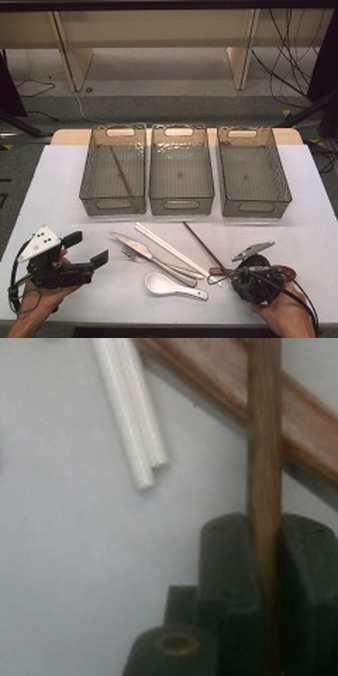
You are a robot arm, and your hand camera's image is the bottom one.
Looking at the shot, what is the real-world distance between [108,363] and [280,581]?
67 mm

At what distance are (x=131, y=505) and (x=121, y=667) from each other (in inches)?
1.38

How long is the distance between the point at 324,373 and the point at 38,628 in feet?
0.28

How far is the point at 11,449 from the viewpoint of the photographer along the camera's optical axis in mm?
125

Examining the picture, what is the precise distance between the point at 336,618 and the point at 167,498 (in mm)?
57

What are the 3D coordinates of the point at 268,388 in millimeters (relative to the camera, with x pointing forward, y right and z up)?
(112, 21, 25)

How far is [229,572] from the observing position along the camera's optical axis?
0.258 feet

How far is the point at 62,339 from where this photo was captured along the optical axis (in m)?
0.13

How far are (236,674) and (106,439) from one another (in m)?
0.07

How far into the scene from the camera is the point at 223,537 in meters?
0.09

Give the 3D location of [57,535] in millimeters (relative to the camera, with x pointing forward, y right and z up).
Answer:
(121, -24, -6)

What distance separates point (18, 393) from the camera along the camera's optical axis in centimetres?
12.7

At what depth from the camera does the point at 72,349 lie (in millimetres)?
127

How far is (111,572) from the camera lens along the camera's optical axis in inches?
4.64

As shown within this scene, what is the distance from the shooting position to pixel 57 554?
0.393 feet

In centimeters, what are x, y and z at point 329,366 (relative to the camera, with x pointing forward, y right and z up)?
(11.9, 3.7, 3.2)

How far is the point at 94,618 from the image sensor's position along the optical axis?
0.12 metres
